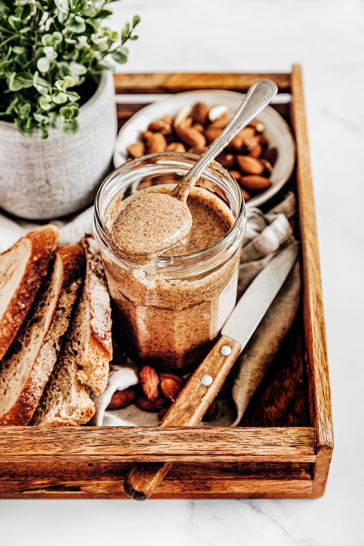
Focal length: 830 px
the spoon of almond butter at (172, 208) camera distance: 46.2cm
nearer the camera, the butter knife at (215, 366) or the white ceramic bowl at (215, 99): The butter knife
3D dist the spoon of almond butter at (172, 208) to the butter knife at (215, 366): 9.5cm
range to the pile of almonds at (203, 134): 62.2cm
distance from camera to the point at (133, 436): 44.2cm
